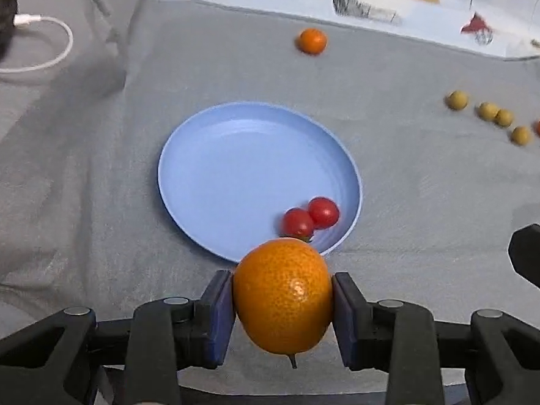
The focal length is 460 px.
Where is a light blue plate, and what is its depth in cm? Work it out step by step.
Location: (235, 164)
Edge pixels: (159, 189), (358, 171)
Apparent size = sqrt((358 - 159)^2 + (189 - 171)^2) = 200 px
Actual size ≈ 19.4 cm
Distance from the camera = focal length * actual size / apparent size = 460 * 19.4 / 200 = 44.6 cm
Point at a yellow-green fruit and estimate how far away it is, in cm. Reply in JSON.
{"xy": [456, 101], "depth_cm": 58.3}
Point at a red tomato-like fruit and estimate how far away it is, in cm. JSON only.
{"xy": [323, 211], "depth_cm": 41.4}
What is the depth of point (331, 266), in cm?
40.6
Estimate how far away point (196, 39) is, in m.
0.58
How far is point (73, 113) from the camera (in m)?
0.37
